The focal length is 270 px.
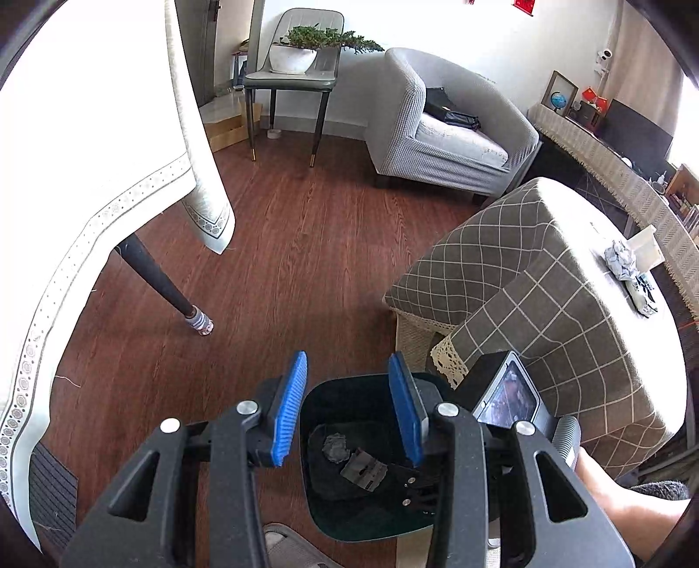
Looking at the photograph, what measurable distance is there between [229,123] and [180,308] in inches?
51.13

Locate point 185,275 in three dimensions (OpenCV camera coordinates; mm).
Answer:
(-490, -43, 708)

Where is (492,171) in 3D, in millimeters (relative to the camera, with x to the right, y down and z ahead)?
(658, -535, 1003)

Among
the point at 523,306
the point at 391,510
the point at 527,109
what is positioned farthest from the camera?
the point at 527,109

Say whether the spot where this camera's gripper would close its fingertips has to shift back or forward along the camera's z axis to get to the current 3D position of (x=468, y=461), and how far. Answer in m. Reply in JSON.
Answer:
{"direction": "back", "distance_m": 0.077}

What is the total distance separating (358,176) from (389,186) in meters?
0.157

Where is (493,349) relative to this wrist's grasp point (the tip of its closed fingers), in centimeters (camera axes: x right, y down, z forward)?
(15.9, 3.0, 12.4)

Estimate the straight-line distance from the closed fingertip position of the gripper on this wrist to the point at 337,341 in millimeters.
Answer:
558

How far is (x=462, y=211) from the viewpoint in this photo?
1.181 m

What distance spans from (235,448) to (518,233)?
38.9 cm

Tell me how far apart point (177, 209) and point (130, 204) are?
33.24 inches

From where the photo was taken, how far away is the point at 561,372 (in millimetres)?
211

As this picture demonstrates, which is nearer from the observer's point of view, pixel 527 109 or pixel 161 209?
pixel 161 209

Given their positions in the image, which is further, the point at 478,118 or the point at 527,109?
the point at 527,109

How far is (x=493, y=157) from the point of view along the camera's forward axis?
947 millimetres

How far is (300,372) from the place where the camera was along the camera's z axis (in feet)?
0.364

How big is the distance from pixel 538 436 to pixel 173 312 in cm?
78.7

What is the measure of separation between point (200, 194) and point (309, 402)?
1.076ft

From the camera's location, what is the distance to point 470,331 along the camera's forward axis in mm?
288

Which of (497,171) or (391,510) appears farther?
(497,171)

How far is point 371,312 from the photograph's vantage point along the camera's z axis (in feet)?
2.453

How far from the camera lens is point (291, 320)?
0.691 metres

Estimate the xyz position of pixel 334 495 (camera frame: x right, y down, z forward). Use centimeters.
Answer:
(-2.6, 42.9, 43.8)

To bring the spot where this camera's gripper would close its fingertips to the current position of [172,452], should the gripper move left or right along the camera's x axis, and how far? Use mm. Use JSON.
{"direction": "left", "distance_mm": 49}

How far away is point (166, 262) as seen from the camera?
0.721m

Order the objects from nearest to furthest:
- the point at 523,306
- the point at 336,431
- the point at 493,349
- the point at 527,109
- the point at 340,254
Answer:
1. the point at 523,306
2. the point at 493,349
3. the point at 336,431
4. the point at 340,254
5. the point at 527,109

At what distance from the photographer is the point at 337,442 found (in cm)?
49.6
